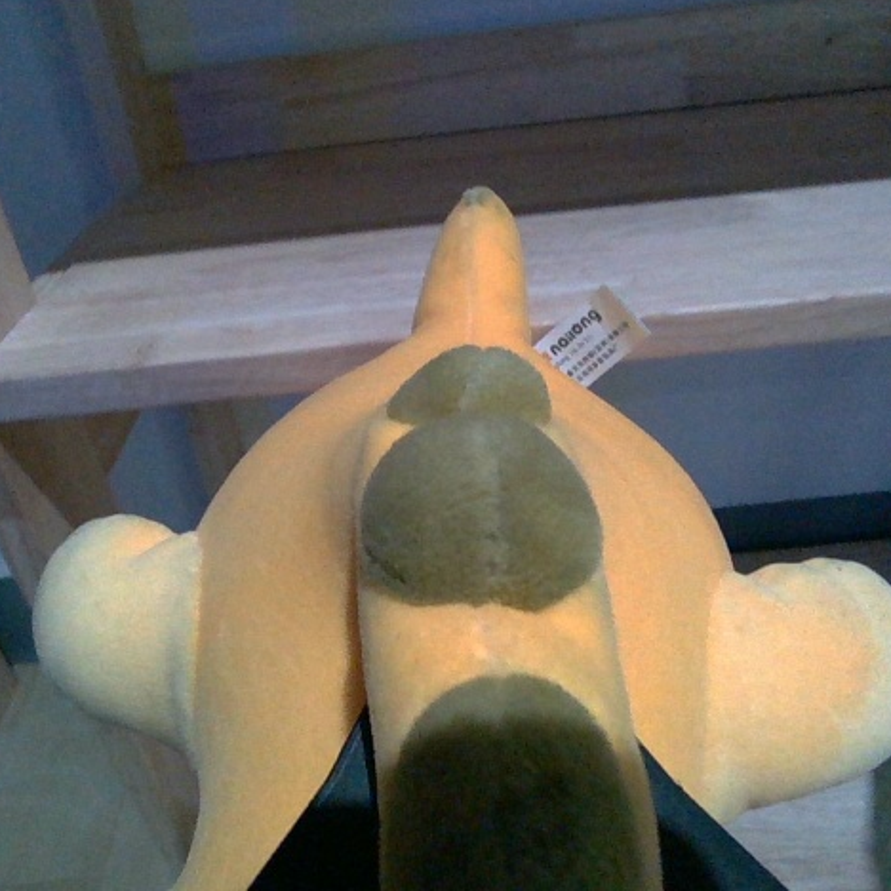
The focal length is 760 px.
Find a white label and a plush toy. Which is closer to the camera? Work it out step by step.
White label: at (604, 337), depth ~ 23.5 cm
Plush toy: at (452, 543), depth ~ 6.7 cm
Comparison: 6.7 < 23.5
Closer to the camera: plush toy
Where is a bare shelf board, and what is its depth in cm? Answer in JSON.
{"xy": [876, 257], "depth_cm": 26.6}
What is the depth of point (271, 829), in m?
0.100
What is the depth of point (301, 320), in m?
0.269
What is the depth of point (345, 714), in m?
0.102
